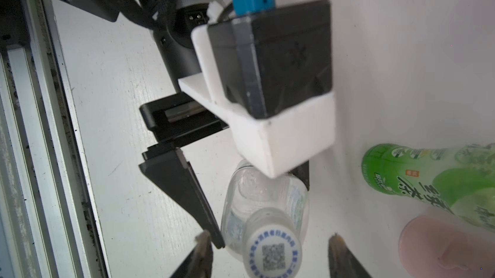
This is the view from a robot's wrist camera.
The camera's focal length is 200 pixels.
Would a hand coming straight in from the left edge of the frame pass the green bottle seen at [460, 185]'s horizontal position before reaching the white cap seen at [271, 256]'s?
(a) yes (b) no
(b) no
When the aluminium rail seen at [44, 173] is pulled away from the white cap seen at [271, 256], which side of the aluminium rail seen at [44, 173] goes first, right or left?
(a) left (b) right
(a) left
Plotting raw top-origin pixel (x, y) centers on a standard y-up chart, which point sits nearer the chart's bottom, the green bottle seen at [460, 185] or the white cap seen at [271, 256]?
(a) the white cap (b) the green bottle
(b) the green bottle
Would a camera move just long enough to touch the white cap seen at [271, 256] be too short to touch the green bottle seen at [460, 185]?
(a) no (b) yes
(b) yes
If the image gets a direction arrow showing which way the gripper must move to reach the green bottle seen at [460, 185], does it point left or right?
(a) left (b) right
(b) right
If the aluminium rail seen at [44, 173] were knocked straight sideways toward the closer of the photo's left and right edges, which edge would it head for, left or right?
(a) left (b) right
(a) left
